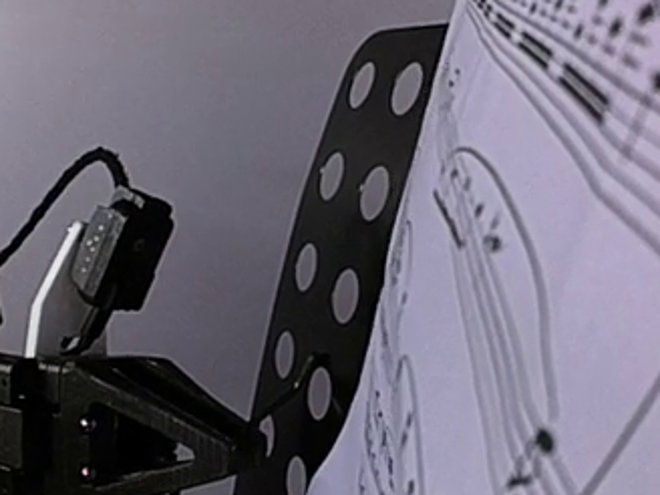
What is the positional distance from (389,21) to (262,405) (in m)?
0.60

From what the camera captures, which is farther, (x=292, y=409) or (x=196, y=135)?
(x=196, y=135)

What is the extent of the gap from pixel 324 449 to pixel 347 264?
0.252 feet

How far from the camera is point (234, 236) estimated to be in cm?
78.6

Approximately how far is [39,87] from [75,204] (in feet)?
0.42

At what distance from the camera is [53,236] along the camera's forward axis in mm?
696

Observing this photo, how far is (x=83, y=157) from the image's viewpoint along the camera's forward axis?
0.62 meters

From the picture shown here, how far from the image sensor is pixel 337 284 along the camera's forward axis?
0.935 feet

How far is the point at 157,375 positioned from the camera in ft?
0.97

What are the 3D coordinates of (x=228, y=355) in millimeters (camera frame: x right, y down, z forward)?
(-124, 129, 818)

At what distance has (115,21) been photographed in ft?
2.21

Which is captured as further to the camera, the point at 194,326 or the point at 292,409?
the point at 194,326

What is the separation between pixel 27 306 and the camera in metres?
0.70

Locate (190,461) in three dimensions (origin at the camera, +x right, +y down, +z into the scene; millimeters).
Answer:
(-59, 88, 271)

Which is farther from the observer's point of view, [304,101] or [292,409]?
[304,101]

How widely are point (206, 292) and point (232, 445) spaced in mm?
529

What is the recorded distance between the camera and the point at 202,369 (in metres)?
0.81

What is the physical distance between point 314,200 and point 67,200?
1.534 ft

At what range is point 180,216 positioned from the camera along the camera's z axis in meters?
0.75

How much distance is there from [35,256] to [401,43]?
21.59 inches

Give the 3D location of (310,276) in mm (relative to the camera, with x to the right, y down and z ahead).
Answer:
(-8, 13, 306)
